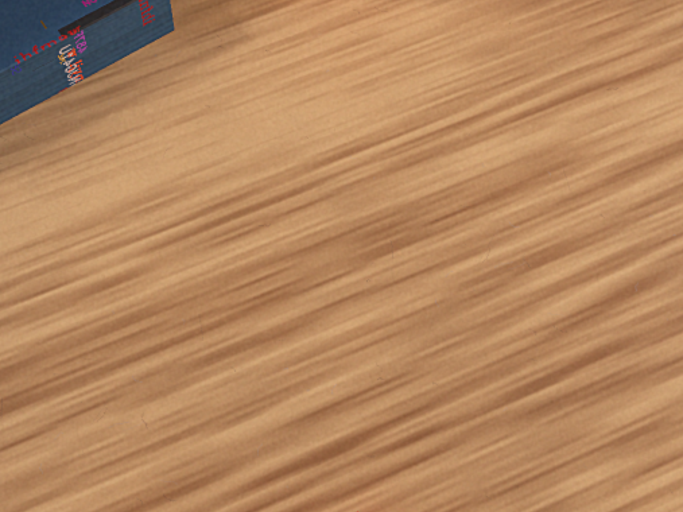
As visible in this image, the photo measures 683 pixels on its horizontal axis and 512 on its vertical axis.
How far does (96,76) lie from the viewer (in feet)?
1.72

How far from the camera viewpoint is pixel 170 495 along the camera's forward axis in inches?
17.71

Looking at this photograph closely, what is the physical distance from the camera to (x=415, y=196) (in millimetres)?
507

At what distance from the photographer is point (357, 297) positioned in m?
0.49

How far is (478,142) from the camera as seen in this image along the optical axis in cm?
52.0
